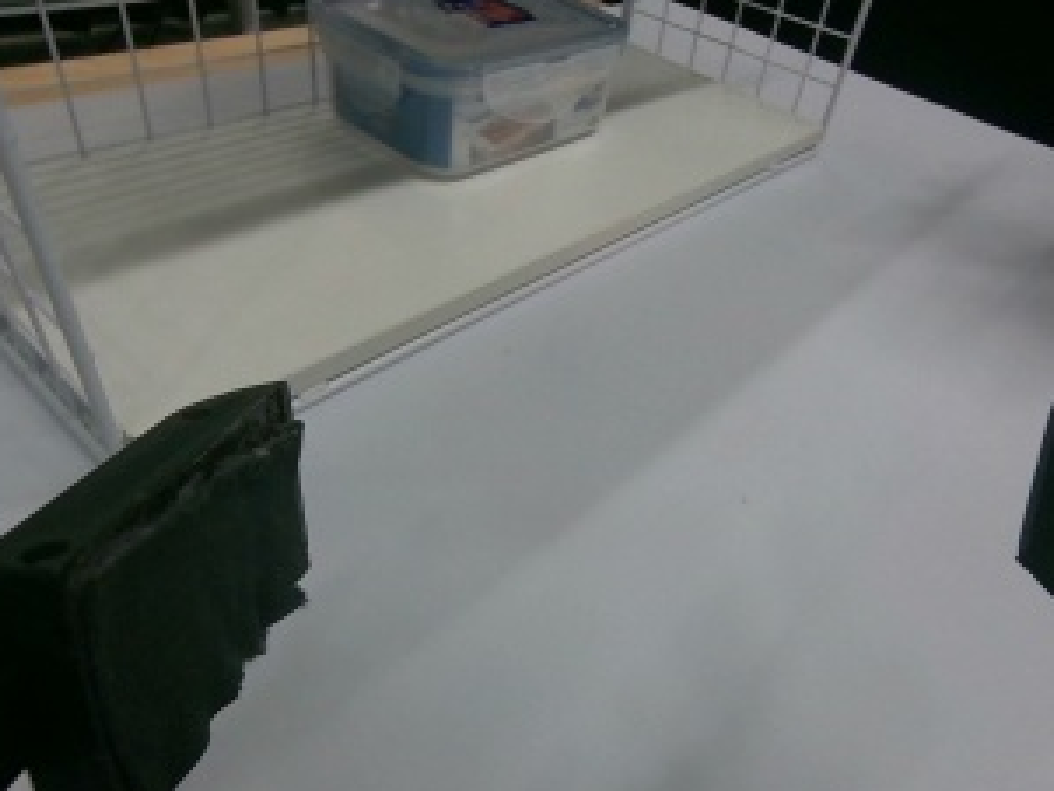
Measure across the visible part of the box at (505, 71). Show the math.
Physical span ≈ 12.4 cm
Opposite edges: (334, 90), (613, 60)
Apparent span = sqrt((613 - 334)^2 + (90 - 60)^2) = 281 px
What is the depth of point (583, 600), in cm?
19.7
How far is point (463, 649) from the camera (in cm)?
18.2
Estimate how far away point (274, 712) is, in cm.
16.4
